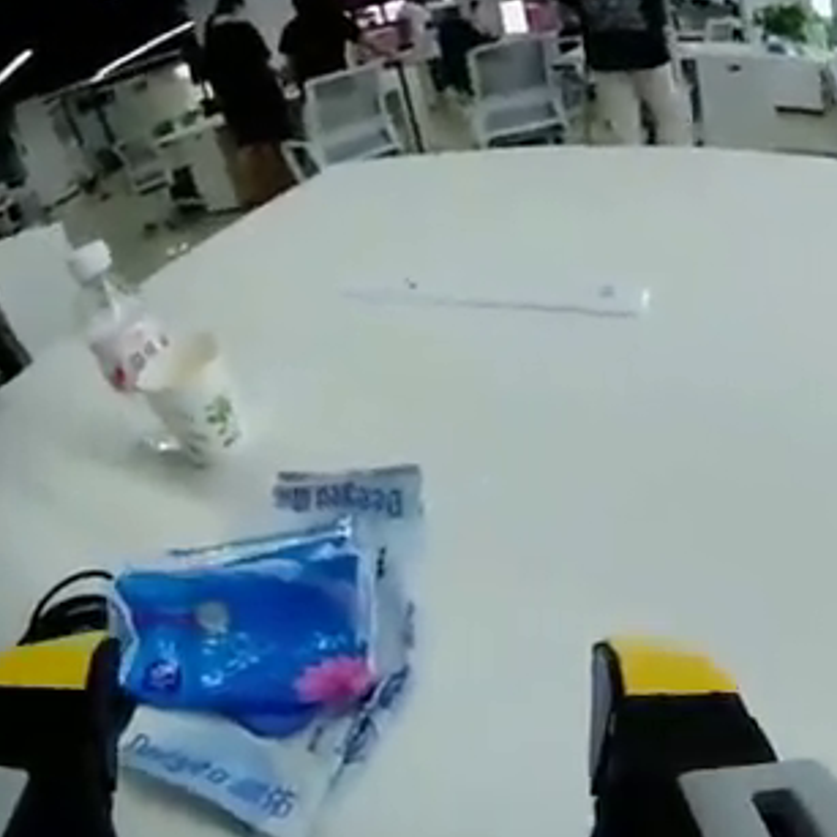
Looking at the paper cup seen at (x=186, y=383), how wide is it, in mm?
58
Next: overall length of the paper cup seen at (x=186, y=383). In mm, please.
87
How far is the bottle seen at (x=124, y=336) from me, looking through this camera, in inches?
16.1
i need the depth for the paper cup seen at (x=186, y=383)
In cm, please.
38.3
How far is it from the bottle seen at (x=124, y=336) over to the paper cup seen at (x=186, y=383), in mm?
73
